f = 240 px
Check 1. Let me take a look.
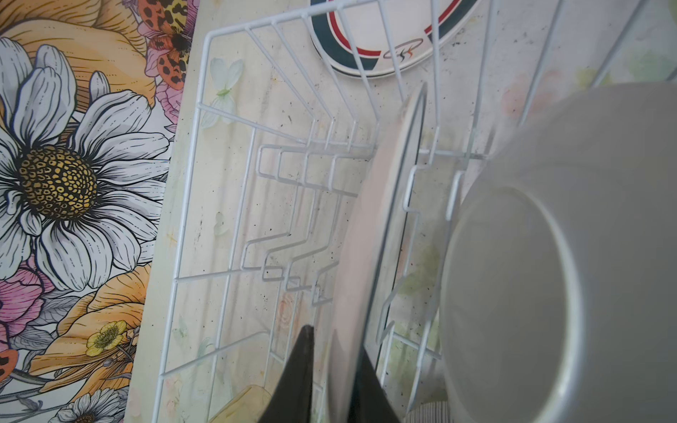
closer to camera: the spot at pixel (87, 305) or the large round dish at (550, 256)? The large round dish at (550, 256).
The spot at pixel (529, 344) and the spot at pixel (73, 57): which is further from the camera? The spot at pixel (73, 57).
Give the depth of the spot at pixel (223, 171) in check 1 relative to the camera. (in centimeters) Approximately 35.1 cm.
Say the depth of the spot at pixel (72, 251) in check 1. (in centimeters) Approximately 36.5 cm.
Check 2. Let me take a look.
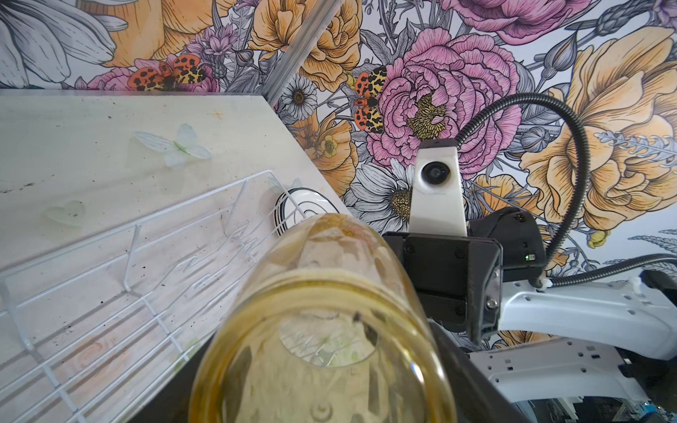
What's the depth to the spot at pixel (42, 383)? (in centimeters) Approximately 21.0 cm.
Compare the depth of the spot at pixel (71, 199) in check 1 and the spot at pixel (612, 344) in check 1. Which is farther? The spot at pixel (71, 199) in check 1.
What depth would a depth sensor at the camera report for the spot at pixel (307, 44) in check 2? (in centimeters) Approximately 64.9 cm.
